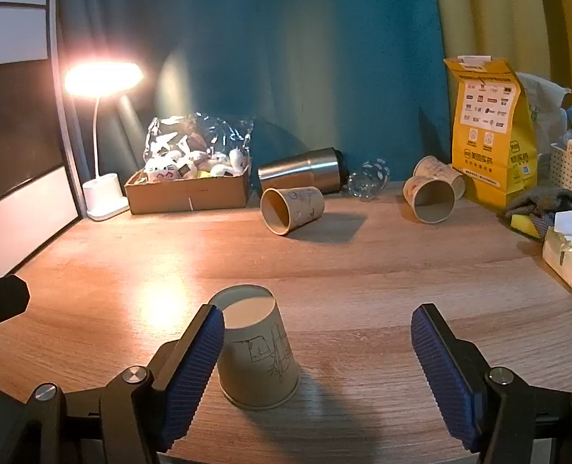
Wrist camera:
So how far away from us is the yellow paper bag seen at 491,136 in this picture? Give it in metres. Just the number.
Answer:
0.449
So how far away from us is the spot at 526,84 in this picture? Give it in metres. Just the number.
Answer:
0.446
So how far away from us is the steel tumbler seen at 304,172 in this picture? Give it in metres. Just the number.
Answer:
0.619
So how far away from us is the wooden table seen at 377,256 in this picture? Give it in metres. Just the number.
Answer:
0.427
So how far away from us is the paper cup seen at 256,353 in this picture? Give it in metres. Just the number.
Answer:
0.223
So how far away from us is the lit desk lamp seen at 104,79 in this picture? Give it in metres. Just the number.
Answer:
0.548
